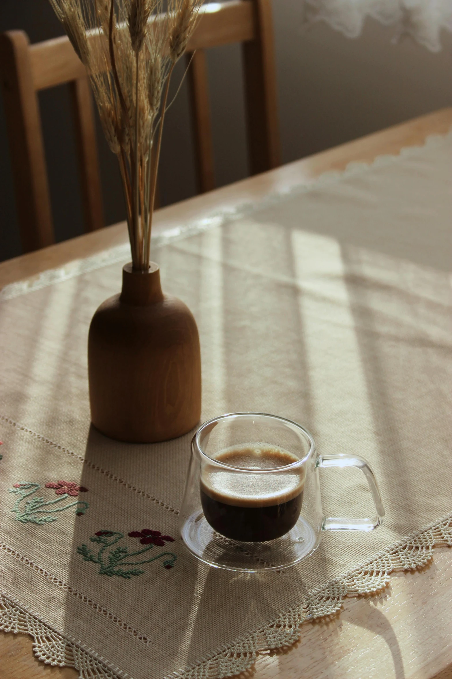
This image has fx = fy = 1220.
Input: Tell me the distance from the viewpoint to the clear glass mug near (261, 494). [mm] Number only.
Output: 693
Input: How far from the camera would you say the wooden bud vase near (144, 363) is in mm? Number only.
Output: 793
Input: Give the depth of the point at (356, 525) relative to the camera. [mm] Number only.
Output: 718
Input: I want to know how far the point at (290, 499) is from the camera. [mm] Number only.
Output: 700
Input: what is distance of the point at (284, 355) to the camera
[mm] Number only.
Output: 944
